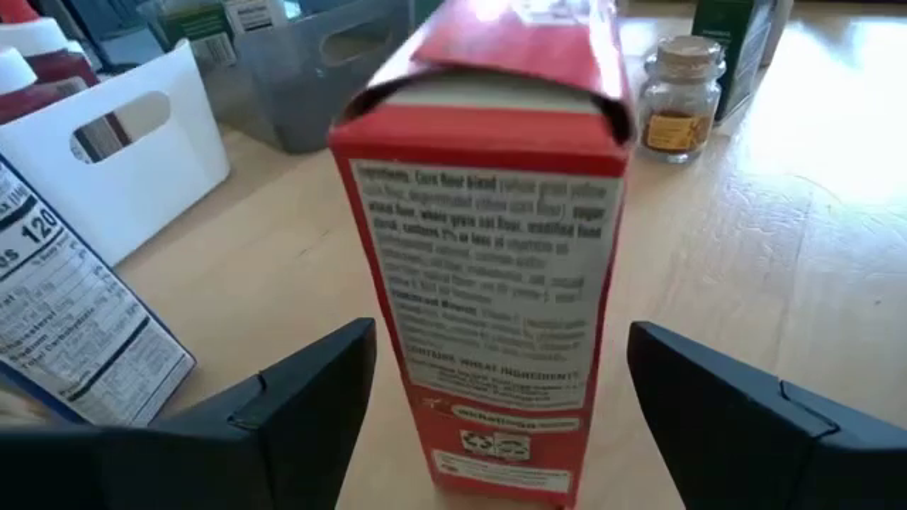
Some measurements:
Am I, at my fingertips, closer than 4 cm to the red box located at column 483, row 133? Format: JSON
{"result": false}
